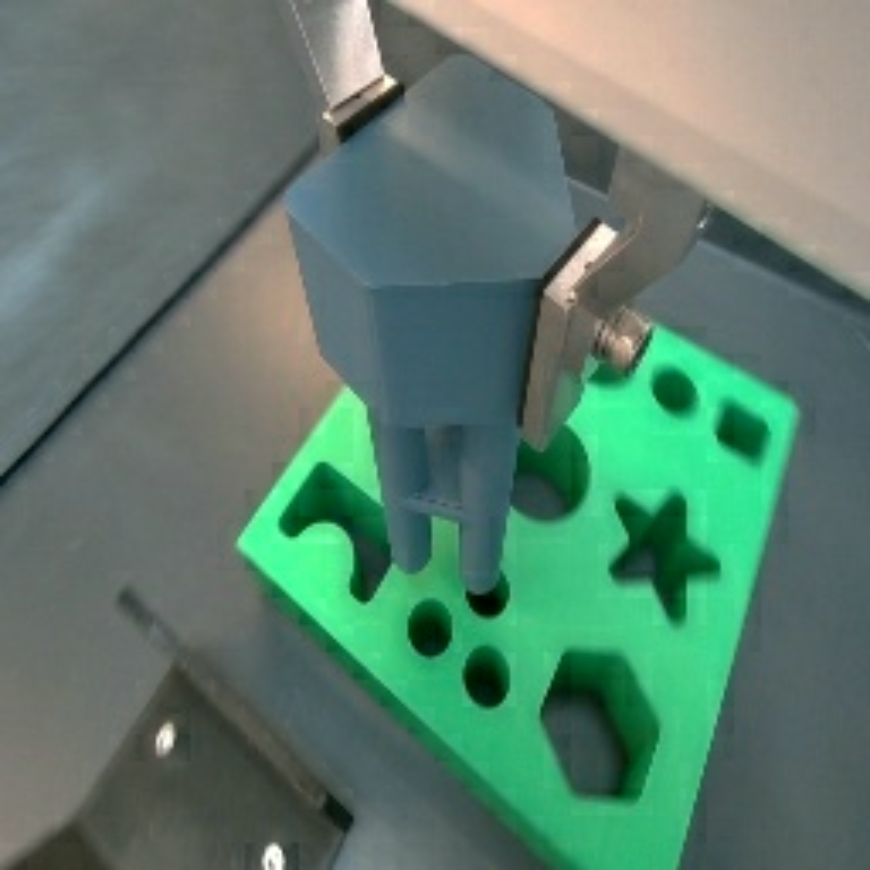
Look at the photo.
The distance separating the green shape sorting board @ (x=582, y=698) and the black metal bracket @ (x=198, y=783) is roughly 7.9in.
